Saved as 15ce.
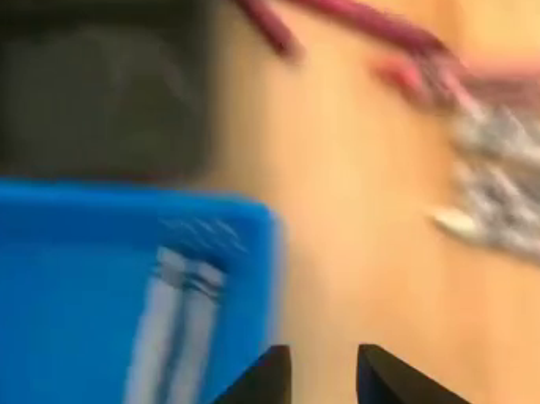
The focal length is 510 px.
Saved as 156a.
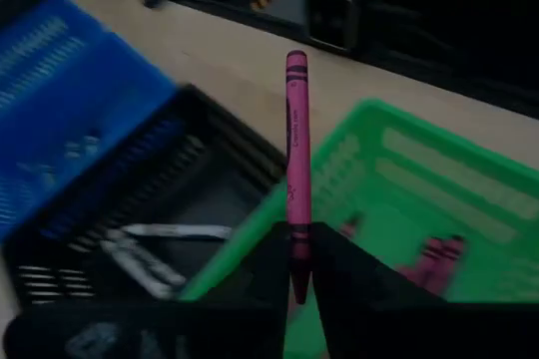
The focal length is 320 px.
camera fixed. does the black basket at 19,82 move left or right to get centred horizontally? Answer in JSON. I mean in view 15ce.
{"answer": "right"}
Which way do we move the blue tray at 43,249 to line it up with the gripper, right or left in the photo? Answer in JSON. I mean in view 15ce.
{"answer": "right"}
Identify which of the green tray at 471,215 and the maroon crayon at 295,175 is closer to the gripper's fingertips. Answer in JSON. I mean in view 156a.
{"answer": "maroon crayon"}
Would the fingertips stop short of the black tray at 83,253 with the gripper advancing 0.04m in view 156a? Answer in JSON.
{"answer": true}
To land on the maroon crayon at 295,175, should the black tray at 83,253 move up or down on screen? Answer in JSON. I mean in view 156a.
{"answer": "up"}
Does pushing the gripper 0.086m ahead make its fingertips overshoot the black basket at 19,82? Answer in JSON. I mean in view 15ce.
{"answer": false}
